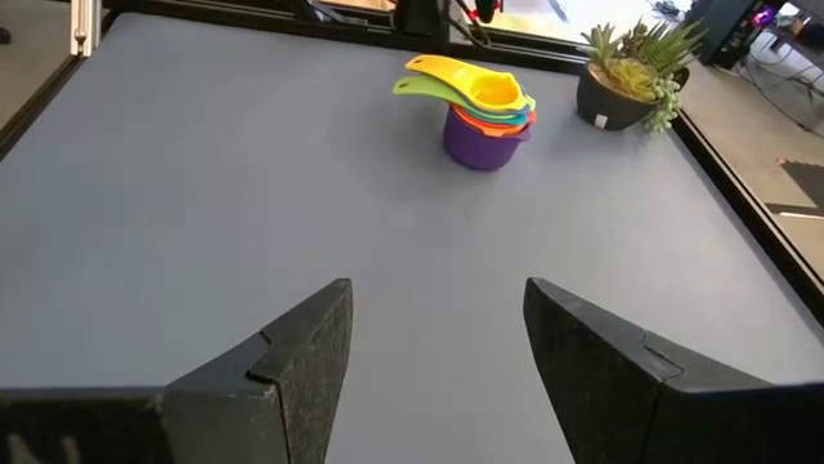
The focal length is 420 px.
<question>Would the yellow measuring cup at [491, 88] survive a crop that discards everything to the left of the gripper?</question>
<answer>yes</answer>
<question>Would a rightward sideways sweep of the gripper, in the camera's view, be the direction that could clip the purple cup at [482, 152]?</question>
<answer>yes</answer>
